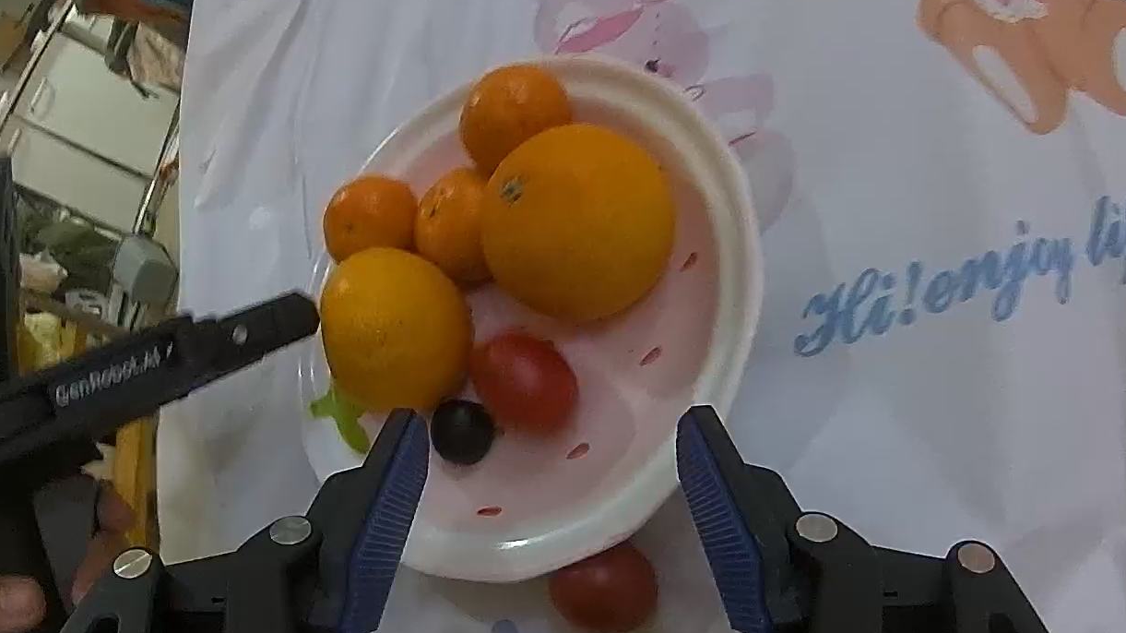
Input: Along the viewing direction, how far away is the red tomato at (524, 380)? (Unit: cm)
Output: Estimated at 17.8 cm.
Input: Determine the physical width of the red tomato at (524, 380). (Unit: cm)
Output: I'd say 3.0 cm.
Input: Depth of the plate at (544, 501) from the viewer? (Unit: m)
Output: Close to 0.177 m.
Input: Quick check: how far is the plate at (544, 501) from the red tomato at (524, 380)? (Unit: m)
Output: The distance is about 0.041 m.
